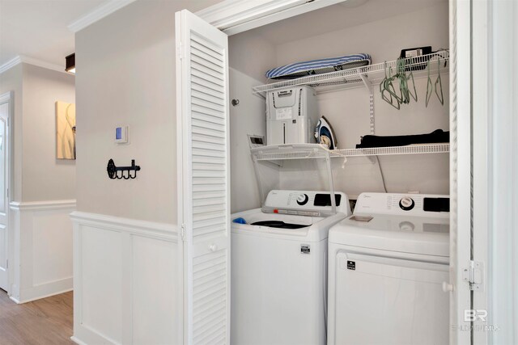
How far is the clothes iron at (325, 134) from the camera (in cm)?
228.3
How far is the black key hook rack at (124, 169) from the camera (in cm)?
199.6
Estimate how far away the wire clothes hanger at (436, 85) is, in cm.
202.3
